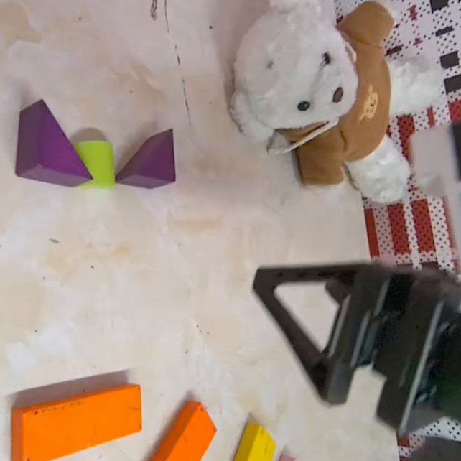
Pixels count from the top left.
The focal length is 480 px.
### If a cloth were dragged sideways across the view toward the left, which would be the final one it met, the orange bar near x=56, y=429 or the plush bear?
the orange bar

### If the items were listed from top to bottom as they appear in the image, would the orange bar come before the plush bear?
no

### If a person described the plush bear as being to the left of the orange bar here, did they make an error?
yes

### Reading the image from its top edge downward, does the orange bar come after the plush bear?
yes

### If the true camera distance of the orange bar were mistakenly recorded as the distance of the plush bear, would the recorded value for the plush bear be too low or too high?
too low

